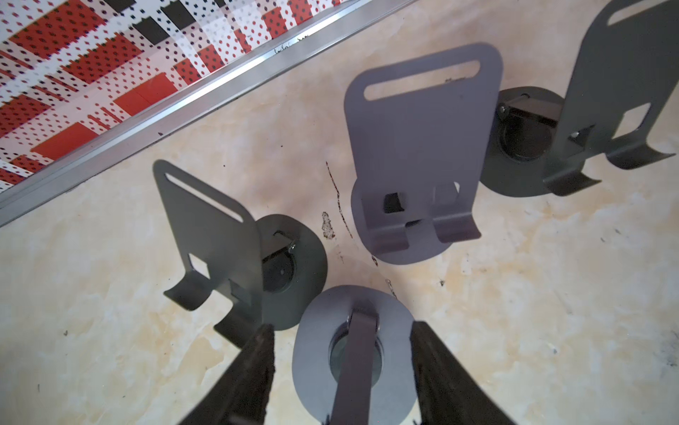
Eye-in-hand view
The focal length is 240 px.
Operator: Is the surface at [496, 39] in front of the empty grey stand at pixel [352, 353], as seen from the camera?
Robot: nope
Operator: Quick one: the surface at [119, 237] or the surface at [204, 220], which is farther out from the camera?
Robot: Of the surface at [204, 220] and the surface at [119, 237], the camera is farther from the surface at [119, 237].
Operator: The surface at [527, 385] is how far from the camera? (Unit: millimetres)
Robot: The camera is separated from the surface at [527, 385] by 157 mm.
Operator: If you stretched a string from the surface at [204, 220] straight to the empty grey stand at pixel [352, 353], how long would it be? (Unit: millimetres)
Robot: The vector from the surface at [204, 220] to the empty grey stand at pixel [352, 353] has a length of 93 mm.
